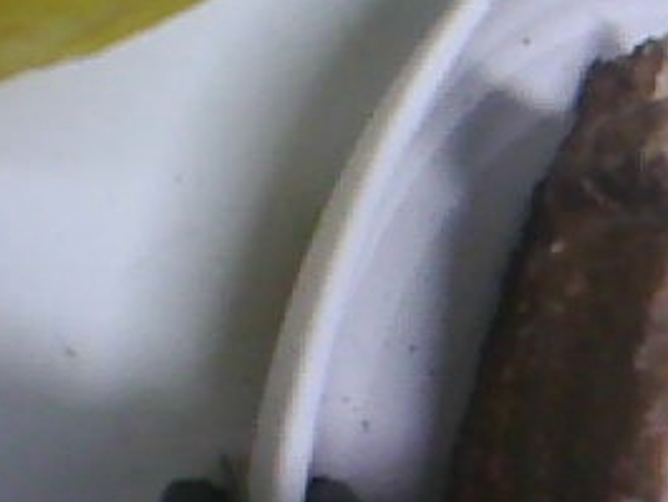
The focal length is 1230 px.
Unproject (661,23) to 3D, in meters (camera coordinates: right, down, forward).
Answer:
(0.047, -0.033, 0.183)

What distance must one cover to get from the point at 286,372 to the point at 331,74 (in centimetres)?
5.4

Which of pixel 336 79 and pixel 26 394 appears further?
pixel 336 79

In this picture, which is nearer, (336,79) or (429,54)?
(429,54)

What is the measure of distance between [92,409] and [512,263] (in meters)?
0.058

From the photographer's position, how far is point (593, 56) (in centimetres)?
17.6

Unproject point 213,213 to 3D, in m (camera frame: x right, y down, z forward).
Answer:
(-0.014, -0.004, 0.145)

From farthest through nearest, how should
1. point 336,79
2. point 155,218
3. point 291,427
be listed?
point 336,79, point 155,218, point 291,427

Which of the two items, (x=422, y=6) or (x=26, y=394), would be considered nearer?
(x=26, y=394)

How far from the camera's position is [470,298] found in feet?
0.528

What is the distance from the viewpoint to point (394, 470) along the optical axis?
15.1 cm

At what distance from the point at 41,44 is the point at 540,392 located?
0.239 ft

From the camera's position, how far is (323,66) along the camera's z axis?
0.160 meters

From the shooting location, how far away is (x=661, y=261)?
127 millimetres

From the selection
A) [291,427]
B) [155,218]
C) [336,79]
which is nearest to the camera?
[291,427]

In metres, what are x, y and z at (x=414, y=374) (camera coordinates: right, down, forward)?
(0.010, 0.015, 0.154)

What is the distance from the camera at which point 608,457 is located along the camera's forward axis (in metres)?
0.124

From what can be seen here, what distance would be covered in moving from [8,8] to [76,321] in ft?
0.184

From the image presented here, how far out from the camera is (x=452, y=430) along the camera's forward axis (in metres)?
0.157

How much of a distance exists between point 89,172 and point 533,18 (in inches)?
2.61

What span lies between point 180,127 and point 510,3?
0.046 metres

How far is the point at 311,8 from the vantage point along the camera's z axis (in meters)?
0.159

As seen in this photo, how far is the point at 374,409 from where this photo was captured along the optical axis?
0.149 meters
